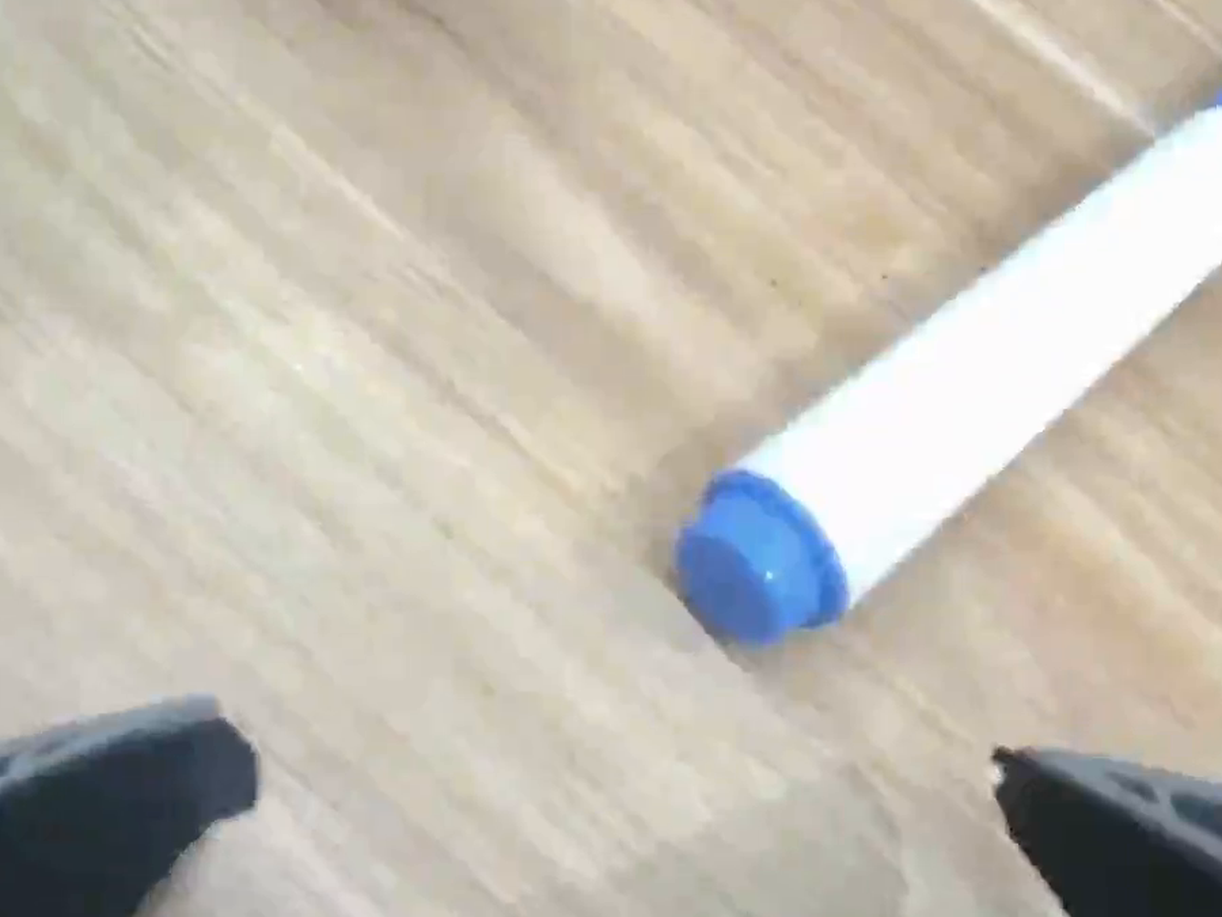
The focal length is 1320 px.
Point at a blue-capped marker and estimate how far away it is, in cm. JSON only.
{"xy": [792, 538], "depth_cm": 12.3}
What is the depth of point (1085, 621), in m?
0.144
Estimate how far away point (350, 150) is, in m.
0.149
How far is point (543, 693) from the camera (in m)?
0.125
